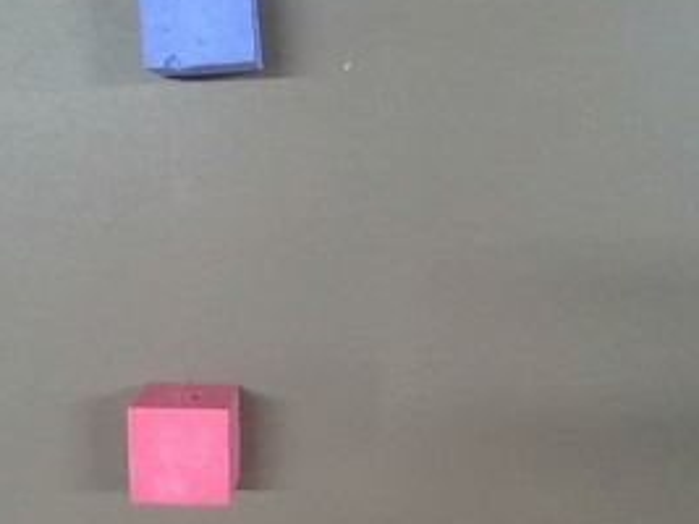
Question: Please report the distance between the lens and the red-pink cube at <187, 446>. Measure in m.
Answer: 0.594 meters.

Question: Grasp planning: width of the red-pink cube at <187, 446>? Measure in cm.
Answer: 6.8 centimeters.

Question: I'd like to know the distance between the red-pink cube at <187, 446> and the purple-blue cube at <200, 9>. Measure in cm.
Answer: 24.5 centimeters.

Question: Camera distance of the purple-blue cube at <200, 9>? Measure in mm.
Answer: 545 millimeters.

